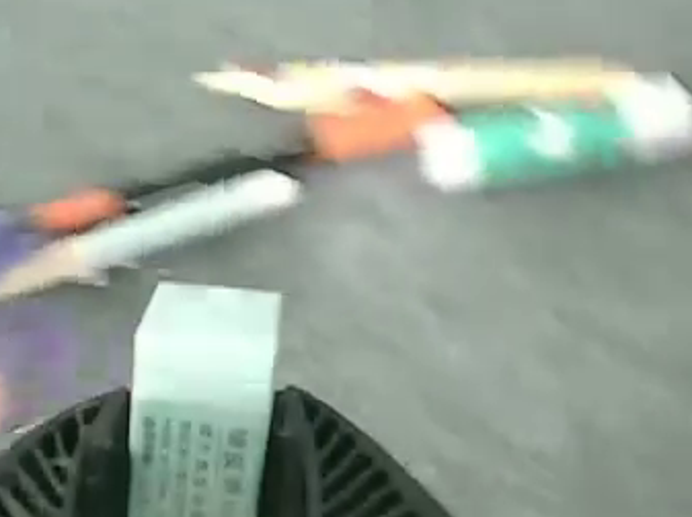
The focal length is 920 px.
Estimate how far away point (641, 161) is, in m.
0.302
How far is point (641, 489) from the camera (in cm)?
29.0
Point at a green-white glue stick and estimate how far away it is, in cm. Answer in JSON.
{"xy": [549, 136], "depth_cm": 29.7}
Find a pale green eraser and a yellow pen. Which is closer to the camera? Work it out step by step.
Pale green eraser: at (189, 495), depth ≈ 12.4 cm
Yellow pen: at (405, 83), depth ≈ 31.2 cm
Comparison: 12.4 < 31.2
Answer: pale green eraser
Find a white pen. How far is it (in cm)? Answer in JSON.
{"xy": [189, 212], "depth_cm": 31.6}
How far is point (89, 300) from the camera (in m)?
0.324
